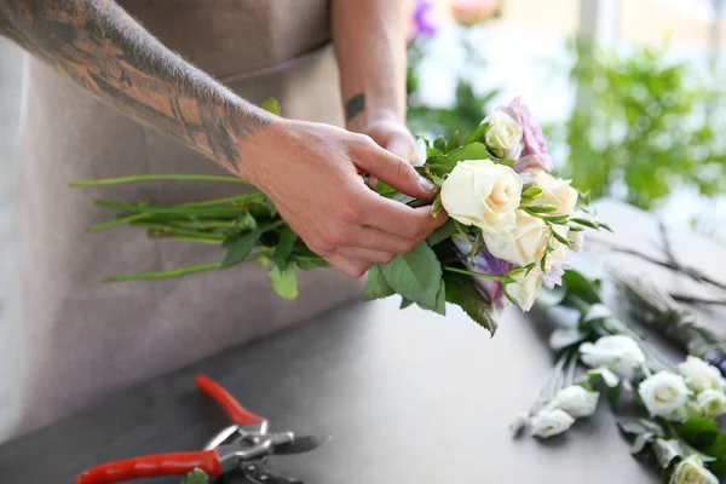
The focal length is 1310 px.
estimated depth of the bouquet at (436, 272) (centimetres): 103.2
